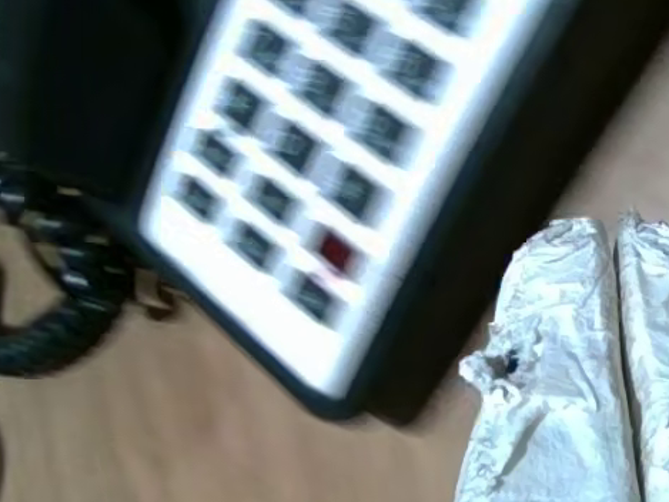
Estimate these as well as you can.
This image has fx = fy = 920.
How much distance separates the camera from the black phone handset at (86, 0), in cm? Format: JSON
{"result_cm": 22.7}
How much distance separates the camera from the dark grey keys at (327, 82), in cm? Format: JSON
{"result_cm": 21.1}
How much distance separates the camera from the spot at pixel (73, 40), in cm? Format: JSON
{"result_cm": 23.2}
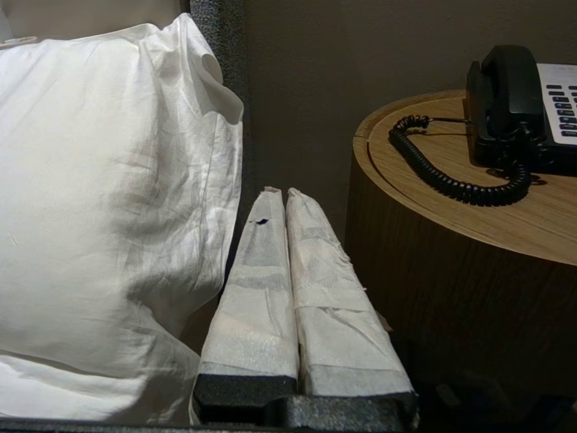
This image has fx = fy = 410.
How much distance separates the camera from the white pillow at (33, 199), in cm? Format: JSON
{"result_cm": 27.2}
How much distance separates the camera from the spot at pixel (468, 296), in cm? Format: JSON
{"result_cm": 37.0}
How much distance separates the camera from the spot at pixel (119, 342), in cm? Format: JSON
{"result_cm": 25.2}
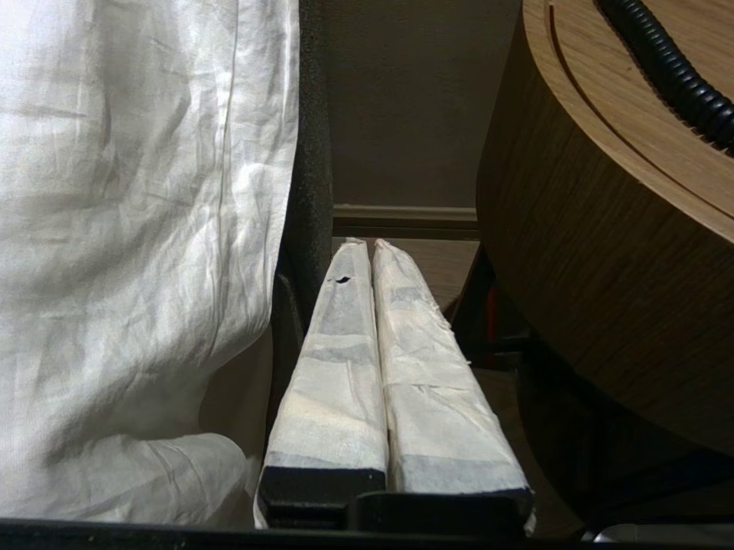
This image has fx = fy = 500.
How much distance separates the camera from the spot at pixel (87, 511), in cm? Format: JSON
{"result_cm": 15.0}
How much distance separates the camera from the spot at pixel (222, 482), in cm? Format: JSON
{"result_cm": 22.7}
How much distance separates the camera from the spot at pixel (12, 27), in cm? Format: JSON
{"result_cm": 16.2}
